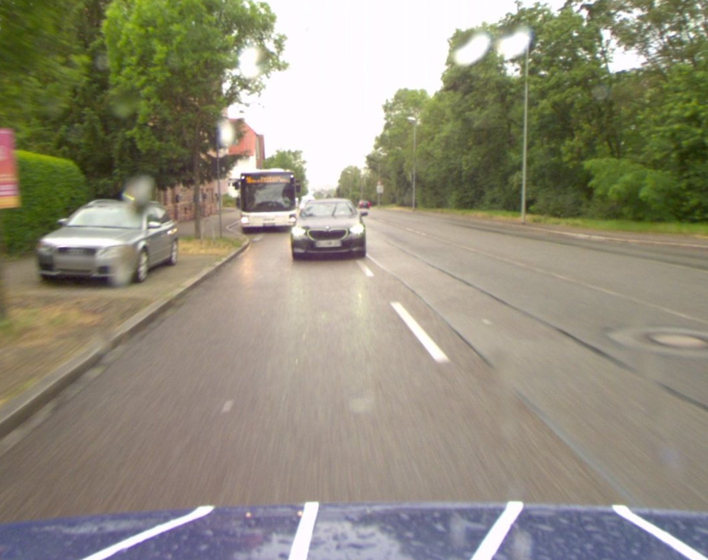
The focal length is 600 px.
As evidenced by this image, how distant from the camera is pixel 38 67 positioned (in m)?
6.04

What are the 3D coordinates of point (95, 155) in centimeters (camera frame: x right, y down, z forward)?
(-877, -422, 1939)

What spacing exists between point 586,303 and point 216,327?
5.53 metres

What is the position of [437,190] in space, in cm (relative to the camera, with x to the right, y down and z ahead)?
(919, -1036, 6855)

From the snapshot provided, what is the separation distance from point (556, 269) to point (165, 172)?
1262cm

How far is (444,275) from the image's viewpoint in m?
12.9

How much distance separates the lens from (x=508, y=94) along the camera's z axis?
36767 millimetres

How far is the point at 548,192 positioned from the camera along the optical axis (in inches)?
1543

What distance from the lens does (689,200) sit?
85.8ft

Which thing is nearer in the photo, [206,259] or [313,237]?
[313,237]

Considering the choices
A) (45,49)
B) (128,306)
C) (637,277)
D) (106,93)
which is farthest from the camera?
(106,93)

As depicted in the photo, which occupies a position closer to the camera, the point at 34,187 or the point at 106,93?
the point at 34,187

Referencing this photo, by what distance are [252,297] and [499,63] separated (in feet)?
120

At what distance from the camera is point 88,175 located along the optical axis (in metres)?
19.2

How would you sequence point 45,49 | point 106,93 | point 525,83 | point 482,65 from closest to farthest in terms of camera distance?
point 45,49, point 106,93, point 525,83, point 482,65

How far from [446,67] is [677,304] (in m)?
48.2

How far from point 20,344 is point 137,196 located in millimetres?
17725

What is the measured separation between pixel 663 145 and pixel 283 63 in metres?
18.2

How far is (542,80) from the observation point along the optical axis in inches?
1319

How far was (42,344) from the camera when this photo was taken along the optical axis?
642 cm

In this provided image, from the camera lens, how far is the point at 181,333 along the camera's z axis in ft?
25.0

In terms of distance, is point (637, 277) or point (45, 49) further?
point (637, 277)

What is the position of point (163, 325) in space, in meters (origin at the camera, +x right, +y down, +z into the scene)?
(-2.61, 0.59, 8.14)
